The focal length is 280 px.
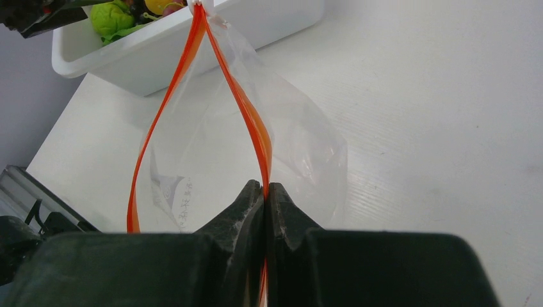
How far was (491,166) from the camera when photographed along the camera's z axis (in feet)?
1.078

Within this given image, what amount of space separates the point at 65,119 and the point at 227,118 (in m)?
0.388

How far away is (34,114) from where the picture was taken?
1.905 feet

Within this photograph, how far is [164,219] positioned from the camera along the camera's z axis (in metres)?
0.425

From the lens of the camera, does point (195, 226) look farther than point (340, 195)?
Yes

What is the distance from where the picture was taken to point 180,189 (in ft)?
1.418

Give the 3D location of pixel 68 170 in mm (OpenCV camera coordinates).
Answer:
(-395, 36, 536)

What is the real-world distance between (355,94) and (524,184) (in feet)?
0.739

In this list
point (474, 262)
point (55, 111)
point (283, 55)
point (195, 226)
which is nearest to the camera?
point (474, 262)

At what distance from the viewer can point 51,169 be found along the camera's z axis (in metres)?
0.551

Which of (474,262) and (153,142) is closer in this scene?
(474,262)

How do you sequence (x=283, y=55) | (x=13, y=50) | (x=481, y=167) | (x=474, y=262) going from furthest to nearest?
(x=13, y=50), (x=283, y=55), (x=481, y=167), (x=474, y=262)

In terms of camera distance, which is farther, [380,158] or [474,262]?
[380,158]

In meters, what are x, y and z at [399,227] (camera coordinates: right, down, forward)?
(0.161, 0.093, 0.340)

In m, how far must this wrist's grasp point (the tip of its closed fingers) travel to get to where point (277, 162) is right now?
0.242

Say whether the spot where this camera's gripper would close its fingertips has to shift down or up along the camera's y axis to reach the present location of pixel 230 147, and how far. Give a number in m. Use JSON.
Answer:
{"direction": "up", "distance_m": 0.026}

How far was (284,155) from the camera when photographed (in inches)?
15.38

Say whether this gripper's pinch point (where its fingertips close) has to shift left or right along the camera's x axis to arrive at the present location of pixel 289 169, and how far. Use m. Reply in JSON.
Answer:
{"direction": "right", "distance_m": 0.031}

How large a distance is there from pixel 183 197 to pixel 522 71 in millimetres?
492

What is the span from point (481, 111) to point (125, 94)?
0.589 m

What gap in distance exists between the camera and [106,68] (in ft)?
1.346

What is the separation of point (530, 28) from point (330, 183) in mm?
330

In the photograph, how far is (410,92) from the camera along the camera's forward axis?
380mm

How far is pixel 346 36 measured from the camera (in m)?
0.433

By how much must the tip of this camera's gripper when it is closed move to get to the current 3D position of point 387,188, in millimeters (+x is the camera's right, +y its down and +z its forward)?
(155, 28, 206)

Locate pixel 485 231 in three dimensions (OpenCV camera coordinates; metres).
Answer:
(0.248, 0.091, 0.313)

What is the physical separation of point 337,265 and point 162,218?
0.437m
